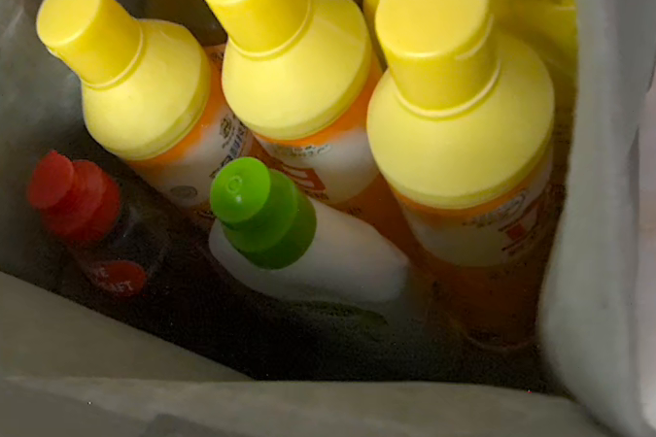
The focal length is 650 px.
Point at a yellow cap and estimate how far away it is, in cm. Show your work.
Pixel: (143, 66)
Endpoints: (37, 21), (196, 121)
Span in pixels = √((196 − 37)² + (121 − 21)²) = 188 px
Actual span ≈ 6.4 cm
Distance from the camera = focal length × actual span ÷ span in pixels = 650 × 6.4 ÷ 188 = 22.1 cm
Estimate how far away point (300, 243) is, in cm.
23.3
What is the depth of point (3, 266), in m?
0.255
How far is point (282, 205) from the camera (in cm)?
22.4
